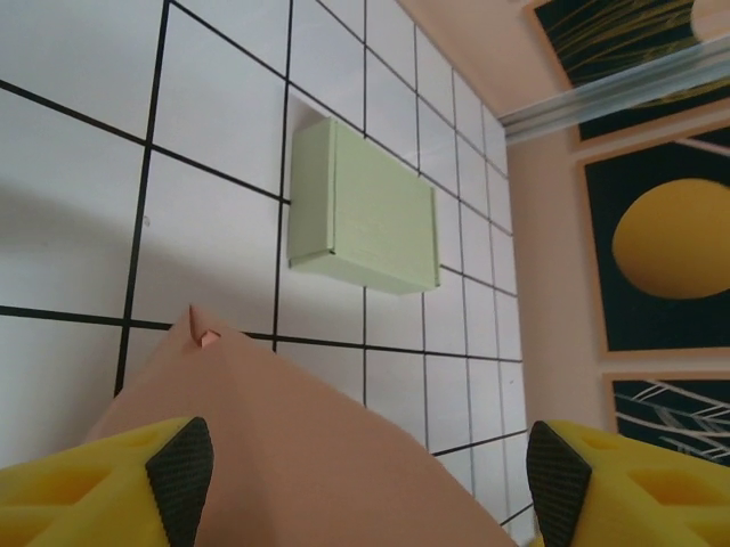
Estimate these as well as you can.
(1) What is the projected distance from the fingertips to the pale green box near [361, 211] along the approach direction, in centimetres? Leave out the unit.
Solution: 25.2
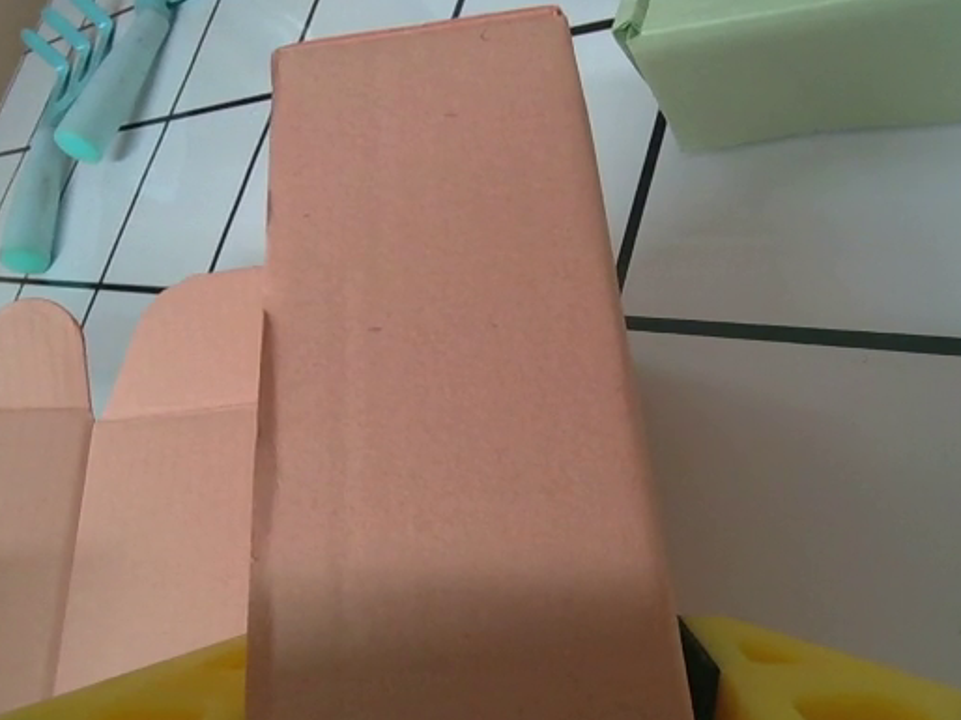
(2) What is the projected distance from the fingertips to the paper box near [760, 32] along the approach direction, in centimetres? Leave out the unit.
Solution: 10.3
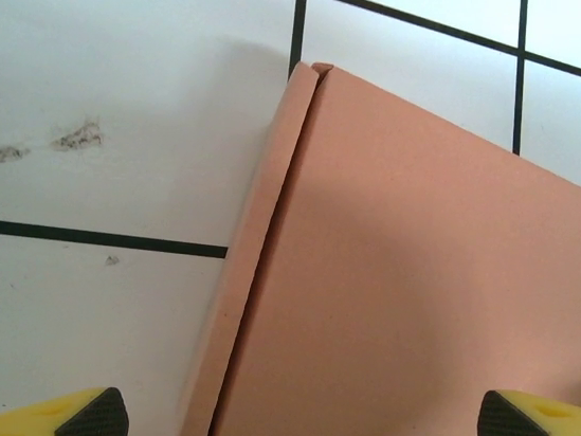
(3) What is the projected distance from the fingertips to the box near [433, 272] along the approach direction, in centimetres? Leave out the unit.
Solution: 3.0
